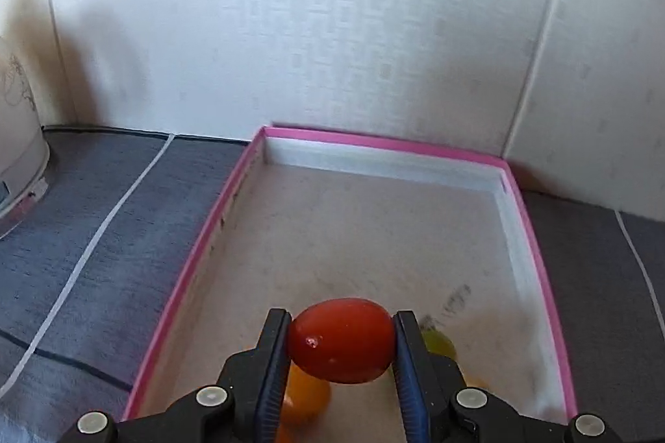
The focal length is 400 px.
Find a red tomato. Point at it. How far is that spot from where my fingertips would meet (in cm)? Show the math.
Where the fingertips would meet: pixel (338, 320), depth ≈ 13.1 cm
Red tomato: pixel (343, 342), depth ≈ 10.2 cm
Ahead = object depth - fingertip depth = 10.2 - 13.1 = -2.9 cm
Right of the fingertips ≈ 0.1 cm
Down from the fingertips ≈ -0.2 cm
Straight-line distance = √(ahead² + right² + down²) = √((-2.9)² + 0.1² + (-0.2)²) = 2.9 cm
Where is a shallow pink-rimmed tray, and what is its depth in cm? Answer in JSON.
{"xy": [318, 216], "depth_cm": 26.2}
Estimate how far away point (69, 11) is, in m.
0.246
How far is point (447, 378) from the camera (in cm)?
8.3
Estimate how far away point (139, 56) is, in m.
0.273
